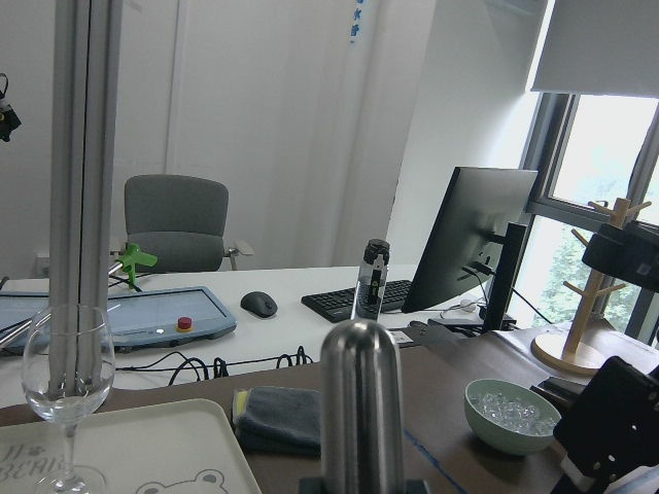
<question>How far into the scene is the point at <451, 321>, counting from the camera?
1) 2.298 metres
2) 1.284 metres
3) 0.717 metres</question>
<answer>2) 1.284 metres</answer>
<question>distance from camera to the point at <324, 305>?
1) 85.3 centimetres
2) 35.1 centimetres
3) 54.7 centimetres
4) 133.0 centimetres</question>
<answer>4) 133.0 centimetres</answer>
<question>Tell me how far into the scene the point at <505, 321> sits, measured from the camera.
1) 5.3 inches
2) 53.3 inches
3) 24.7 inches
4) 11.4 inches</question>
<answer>2) 53.3 inches</answer>
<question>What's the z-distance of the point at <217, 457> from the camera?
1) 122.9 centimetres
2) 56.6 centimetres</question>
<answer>2) 56.6 centimetres</answer>
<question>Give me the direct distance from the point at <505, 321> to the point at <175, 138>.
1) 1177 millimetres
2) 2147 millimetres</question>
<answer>2) 2147 millimetres</answer>
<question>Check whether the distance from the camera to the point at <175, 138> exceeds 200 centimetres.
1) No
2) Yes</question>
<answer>2) Yes</answer>
